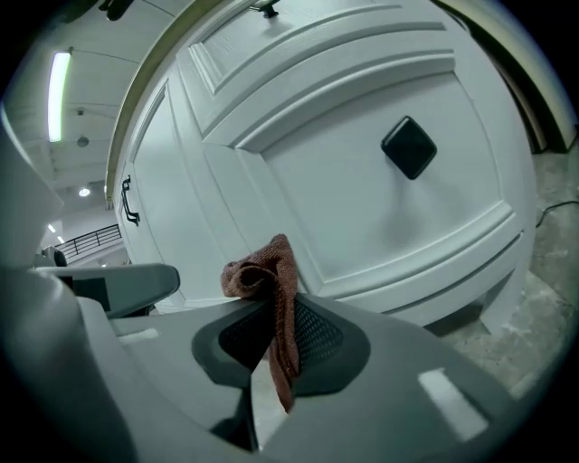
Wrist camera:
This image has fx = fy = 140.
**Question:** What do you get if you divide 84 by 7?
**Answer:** Dividing 84 by 7 gives 12.

**Question:** Okay, the spot at pixel 304,138 versus the spot at pixel 202,299: which one's closer to the camera? Reply in plain English.
**Answer:** Of the spot at pixel 304,138 and the spot at pixel 202,299, the camera is closer to the spot at pixel 304,138.

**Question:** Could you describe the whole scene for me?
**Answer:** A robot gripper is holding a reddish-brown cloth in front of white panelled furniture with dark handles. The wide, rounded view also takes in a grey floor on the right. On the left there are ceiling lights and a dark railing in the background.

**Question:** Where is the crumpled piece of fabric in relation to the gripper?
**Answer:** Between the gripper's jaws

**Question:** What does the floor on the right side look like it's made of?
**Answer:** Concrete or stone

